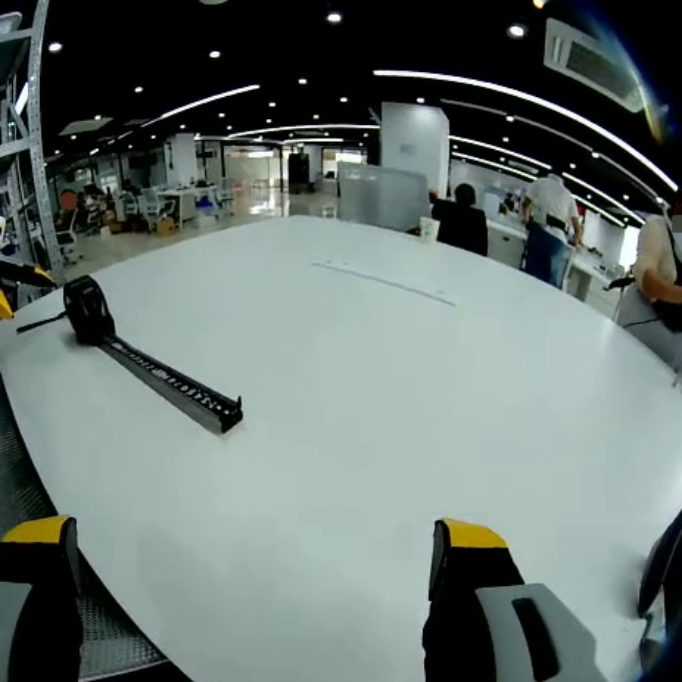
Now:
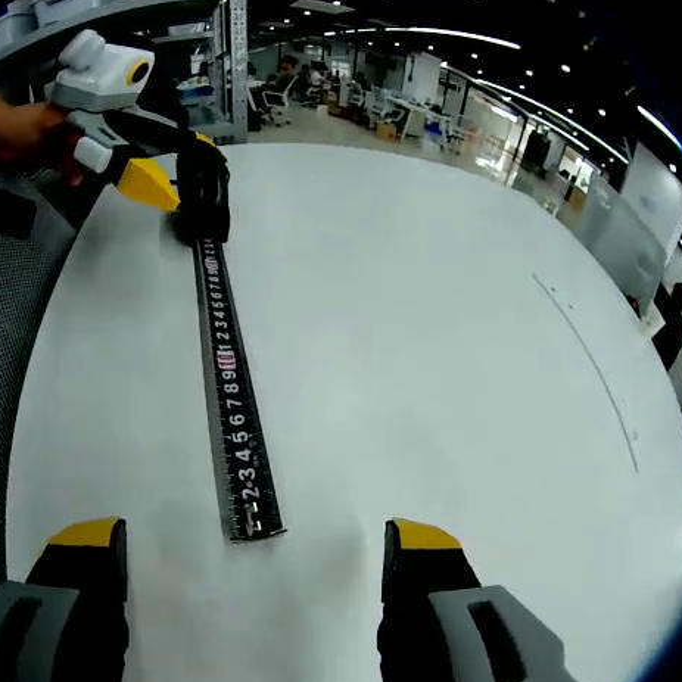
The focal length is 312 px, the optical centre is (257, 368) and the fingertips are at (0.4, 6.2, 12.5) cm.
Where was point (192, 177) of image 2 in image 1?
[76, 305]
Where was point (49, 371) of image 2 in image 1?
[49, 456]
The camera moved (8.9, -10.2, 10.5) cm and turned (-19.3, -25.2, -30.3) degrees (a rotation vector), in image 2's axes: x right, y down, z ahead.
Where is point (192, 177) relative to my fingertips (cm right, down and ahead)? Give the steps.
Same point in image 1: (76, 305)
Lens distortion: too large to triangulate
Depth by eye ≈ 23.9 cm
Right of the camera ≈ -5.8 cm
Down from the camera ≈ -17.3 cm
From the fingertips = (right, down, depth) - fingertips = (-5.8, -17.3, 23.9) - (0.4, 6.2, 12.5) = (-6.2, -23.5, 11.4) cm
If I closed now, would that point be between the fingertips? no
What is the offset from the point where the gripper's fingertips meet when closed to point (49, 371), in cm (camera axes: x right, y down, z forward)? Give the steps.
Same point in image 1: (49, 456)
Lens distortion: noticeable, but triangulation still works here
With the camera's turn undone = (49, 456) rotated by (19.3, 25.2, 30.3) degrees = (218, 280)
Disparity in x = 218 - 49 = 169 px
Pixels from centre = 218 - 257 = -39 px
Depth = (focal length * move right - pixels from centre * move ahead) / disparity = (312 * 8.9 - (-39) * 10.5) / 169 = (2776.8 - (-409.5)) / 169 = 3186.3 / 169 = 18.9 cm
Right of the camera ≈ -14.9 cm
Down from the camera ≈ 0.2 cm
From the fingertips = (right, down, depth) - fingertips = (-14.9, 0.2, 18.9) - (0.4, 6.2, 12.5) = (-15.3, -6.0, 6.4) cm
If I closed now, would that point be between the fingertips? no
